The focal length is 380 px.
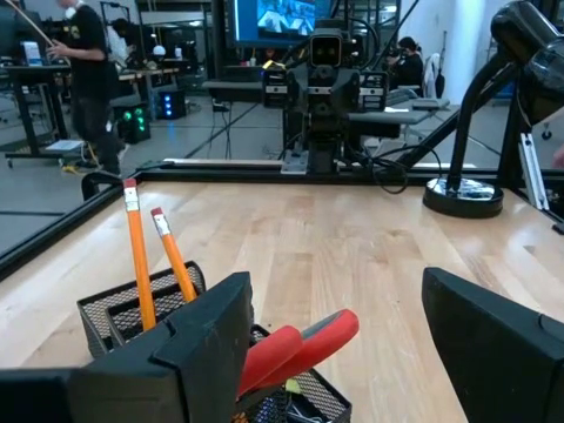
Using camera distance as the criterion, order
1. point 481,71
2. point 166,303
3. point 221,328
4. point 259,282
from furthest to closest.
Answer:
point 481,71, point 259,282, point 166,303, point 221,328

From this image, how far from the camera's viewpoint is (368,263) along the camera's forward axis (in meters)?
0.456

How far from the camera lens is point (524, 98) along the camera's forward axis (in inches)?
19.71

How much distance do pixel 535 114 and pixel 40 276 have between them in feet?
2.118

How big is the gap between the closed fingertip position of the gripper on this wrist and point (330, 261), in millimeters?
361

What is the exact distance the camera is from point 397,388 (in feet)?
0.926

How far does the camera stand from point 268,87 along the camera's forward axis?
57.6cm

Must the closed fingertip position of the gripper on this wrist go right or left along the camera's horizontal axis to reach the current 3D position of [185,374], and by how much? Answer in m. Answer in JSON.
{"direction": "left", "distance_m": 0.031}

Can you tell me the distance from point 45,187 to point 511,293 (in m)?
3.760

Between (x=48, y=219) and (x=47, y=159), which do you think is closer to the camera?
(x=48, y=219)

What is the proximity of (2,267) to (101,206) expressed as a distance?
20.6cm

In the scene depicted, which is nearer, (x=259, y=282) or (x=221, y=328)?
(x=221, y=328)

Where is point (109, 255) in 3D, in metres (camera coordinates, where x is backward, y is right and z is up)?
(-0.489, -0.217, -0.056)

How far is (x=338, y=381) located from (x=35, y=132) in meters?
4.926

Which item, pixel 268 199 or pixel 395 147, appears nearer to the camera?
pixel 268 199

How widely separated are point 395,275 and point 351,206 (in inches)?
8.50

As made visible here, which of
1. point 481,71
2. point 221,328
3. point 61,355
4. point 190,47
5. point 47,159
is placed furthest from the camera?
point 190,47

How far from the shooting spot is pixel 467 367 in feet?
0.267

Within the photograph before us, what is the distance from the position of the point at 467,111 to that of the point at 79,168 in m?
3.934

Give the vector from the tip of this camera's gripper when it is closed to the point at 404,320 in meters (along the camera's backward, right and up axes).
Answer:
(-0.248, 0.102, -0.084)

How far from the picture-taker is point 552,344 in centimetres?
6.0

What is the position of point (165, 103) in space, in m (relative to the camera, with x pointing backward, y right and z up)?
(-5.329, -1.608, 1.483)

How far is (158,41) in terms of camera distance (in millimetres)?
5151

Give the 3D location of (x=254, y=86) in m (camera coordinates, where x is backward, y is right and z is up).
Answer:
(-1.293, -0.092, 0.422)

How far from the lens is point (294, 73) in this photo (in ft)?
1.805

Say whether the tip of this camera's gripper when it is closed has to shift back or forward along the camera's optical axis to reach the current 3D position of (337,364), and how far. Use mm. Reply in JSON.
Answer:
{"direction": "forward", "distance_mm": 199}

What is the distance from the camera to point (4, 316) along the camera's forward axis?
0.376 meters
